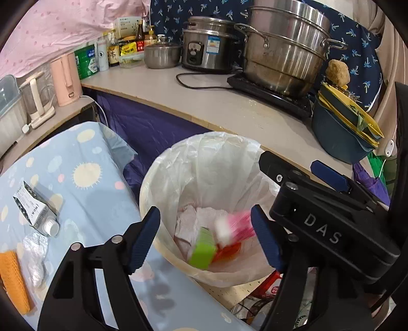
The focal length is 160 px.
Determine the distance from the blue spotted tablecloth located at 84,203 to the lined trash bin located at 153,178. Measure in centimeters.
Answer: around 13.3 centimeters
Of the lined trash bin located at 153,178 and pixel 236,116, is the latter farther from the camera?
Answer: yes
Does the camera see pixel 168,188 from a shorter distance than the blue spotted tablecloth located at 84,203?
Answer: no
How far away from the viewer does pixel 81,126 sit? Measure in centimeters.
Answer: around 32.7 centimeters
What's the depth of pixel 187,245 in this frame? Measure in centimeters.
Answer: around 31.6 centimeters
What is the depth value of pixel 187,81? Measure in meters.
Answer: around 0.487 meters
